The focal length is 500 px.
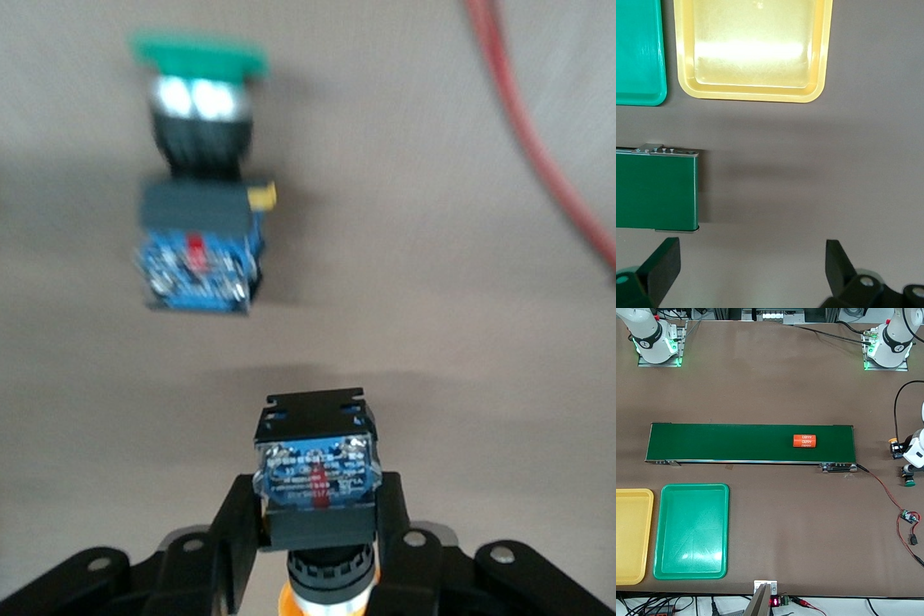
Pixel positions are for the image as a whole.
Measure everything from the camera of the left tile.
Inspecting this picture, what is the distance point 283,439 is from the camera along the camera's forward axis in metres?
0.145

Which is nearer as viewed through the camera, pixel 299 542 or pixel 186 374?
pixel 299 542

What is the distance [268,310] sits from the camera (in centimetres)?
18.8

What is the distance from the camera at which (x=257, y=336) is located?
0.630 ft

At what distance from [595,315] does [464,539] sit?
0.115 meters

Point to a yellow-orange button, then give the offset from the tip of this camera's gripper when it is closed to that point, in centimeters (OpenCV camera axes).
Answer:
(316, 468), offset (-0.1, -1.8, -2.0)

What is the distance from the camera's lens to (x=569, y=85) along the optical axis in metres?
0.157

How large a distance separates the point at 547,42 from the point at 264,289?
12.5cm

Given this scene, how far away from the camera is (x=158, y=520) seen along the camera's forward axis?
222 millimetres

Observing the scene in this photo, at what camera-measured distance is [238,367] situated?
0.197 meters

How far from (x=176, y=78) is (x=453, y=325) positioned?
0.405 feet

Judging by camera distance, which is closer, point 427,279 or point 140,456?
point 427,279

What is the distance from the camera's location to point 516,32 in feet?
0.502

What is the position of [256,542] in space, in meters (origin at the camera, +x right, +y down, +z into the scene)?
(-0.016, 0.072, 0.153)

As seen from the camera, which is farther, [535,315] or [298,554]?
[535,315]

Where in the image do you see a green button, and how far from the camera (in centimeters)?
(198, 206), 15.0 centimeters

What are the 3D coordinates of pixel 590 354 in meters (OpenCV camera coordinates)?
(0.111, 0.018, 0.186)

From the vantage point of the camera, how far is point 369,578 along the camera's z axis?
16.0 centimetres

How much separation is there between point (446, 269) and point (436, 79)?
0.210 feet
